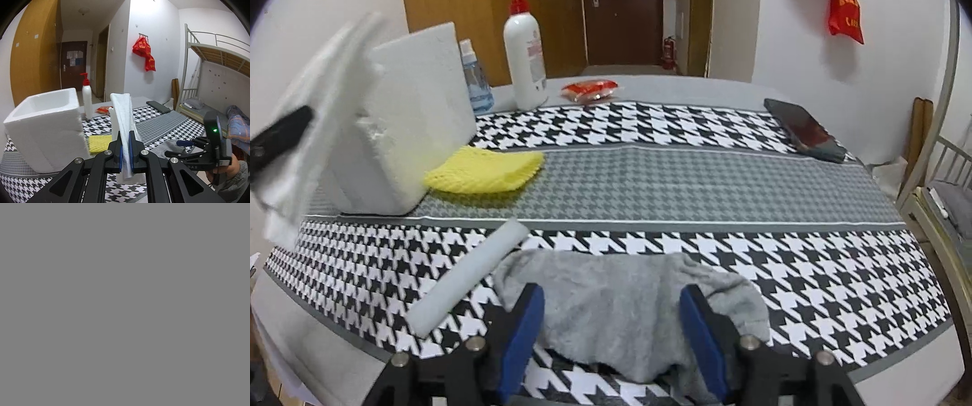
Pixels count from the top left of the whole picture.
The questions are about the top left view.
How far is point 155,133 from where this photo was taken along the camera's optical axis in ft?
1.110

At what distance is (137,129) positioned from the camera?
1.160ft

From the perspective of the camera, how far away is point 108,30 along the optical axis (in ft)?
5.118

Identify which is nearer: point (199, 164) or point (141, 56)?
point (199, 164)

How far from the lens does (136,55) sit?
132.6 centimetres

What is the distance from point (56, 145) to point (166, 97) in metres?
2.294

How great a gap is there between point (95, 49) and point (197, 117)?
10.174ft

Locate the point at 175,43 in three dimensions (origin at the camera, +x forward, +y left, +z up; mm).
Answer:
(1666, -1192, 1541)

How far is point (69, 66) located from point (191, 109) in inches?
150.85

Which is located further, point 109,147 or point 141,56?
point 141,56

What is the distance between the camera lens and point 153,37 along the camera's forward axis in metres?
1.318

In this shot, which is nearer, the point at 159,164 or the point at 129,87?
the point at 159,164

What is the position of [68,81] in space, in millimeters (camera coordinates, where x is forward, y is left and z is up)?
(3072, 2152, 1028)

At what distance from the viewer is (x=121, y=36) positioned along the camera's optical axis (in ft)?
4.128

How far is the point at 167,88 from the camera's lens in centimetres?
203.7

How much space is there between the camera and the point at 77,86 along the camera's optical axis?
3.330m

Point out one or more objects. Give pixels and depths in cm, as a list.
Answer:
- white cloth [123, 118]: 11.6 cm

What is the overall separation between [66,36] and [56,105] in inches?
152.39
